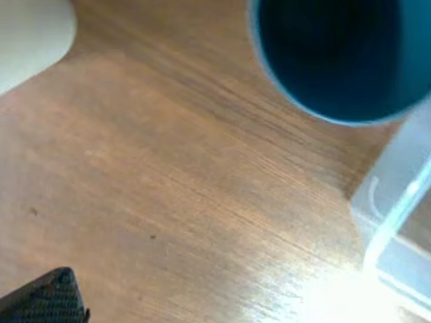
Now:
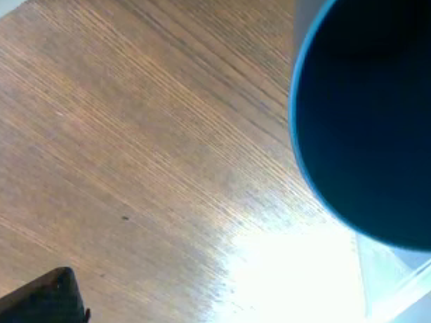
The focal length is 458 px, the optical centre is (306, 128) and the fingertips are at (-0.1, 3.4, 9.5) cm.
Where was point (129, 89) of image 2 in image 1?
[142, 120]
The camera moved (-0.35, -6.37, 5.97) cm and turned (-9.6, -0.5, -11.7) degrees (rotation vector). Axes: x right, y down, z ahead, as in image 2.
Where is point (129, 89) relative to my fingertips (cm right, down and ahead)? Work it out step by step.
In image 1: (142, 120)
Lens distortion: small
Without the rotation = (142, 120) rotated by (9.6, 0.5, 11.7) degrees = (156, 9)
Shift in y = 9 − 89 = -80 px
Pixels from centre = 9 − 128 = -119 px
Depth = (focal length × move down − pixels from centre × move ahead) / shift = (458 × (-6.37) − (-119) × 5.97) / (-80) = (-2917.46 − (-710.43)) / (-80) = -2207.03 / (-80) = 27.6 cm
Right of the camera = (x − centre x) × depth / focal length = (129 − 306) × 27.6 / 458 = -10.7 cm
Down from the camera = (y − centre y) × depth / focal length = (89 − 128) × 27.6 / 458 = -2.4 cm
Offset = (right, down, depth) − fingertips = (-10.7, -2.4, 27.6) − (-0.1, 3.4, 9.5) = (-10.6, -5.8, 18.1) cm
Between the fingers? no
